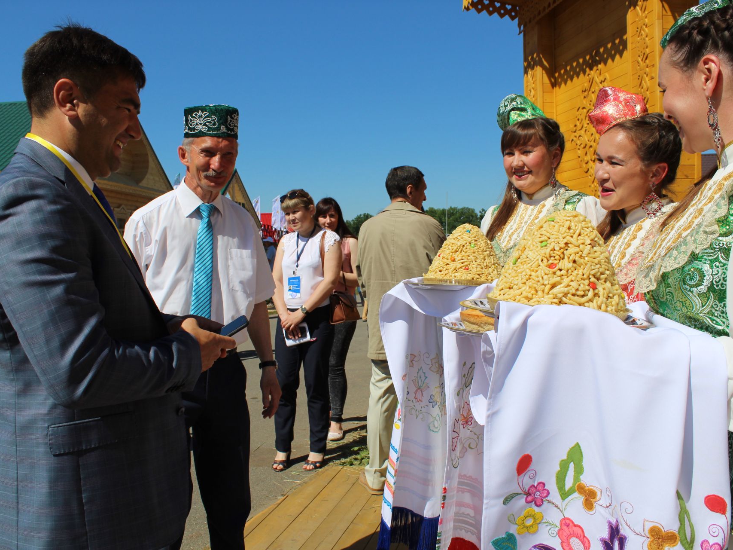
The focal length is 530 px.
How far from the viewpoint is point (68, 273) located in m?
1.28

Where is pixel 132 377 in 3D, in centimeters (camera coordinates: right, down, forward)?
(-60, 26, 136)

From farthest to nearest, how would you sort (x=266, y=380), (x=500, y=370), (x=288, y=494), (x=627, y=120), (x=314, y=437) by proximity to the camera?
(x=314, y=437)
(x=288, y=494)
(x=266, y=380)
(x=627, y=120)
(x=500, y=370)

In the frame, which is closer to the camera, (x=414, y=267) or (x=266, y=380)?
(x=266, y=380)

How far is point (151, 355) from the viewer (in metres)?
1.41

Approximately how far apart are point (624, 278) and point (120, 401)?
5.72ft

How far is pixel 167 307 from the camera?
8.04ft

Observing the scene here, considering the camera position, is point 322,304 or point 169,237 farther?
point 322,304

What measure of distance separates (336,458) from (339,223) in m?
2.38

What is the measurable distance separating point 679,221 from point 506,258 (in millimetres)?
1146

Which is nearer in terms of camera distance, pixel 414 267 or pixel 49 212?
pixel 49 212

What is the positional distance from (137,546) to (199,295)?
122 centimetres

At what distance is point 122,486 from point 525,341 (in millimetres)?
1122

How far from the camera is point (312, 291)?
14.7 ft

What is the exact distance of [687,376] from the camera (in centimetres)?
115

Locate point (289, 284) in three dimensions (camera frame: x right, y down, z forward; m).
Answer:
(-0.67, 0.08, 4.54)

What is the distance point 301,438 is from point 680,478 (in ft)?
13.3

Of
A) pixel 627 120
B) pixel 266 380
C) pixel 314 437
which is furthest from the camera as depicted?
pixel 314 437

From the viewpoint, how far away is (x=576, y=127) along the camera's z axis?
5459 millimetres

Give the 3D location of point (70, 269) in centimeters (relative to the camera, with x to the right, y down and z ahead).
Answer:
(-73, -1, 129)

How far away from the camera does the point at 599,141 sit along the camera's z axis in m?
2.34

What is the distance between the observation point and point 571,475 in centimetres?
125

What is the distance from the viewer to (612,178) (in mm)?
2276
